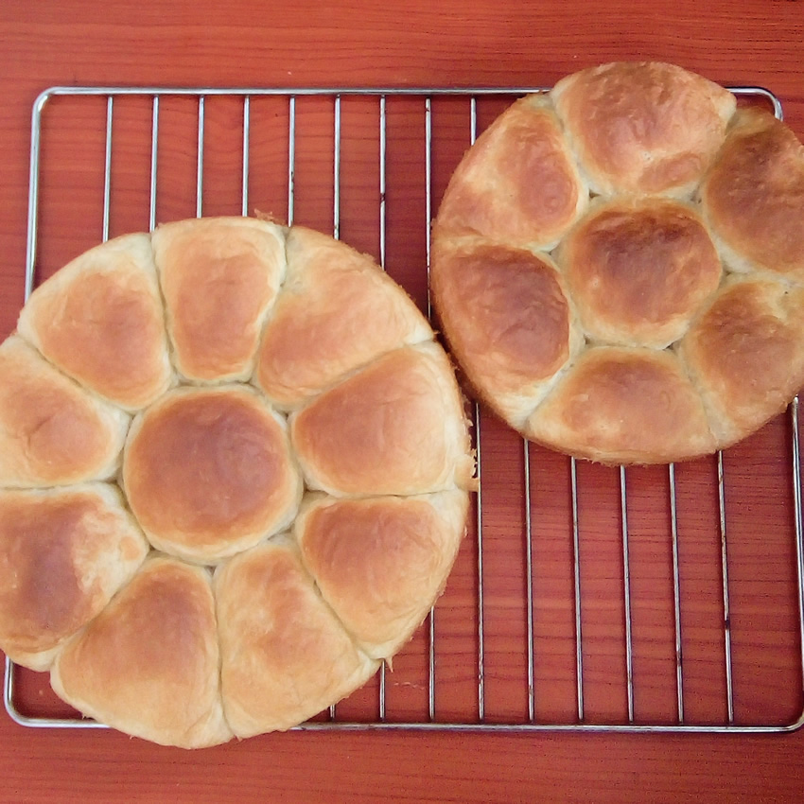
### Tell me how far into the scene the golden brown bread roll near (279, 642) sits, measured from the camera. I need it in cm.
58.8 centimeters

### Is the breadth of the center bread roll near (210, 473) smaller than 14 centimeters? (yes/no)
Yes

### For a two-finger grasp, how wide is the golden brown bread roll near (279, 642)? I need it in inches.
2.4 inches

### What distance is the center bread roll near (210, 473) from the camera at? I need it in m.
0.587 meters

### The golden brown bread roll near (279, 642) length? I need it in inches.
3.6 inches

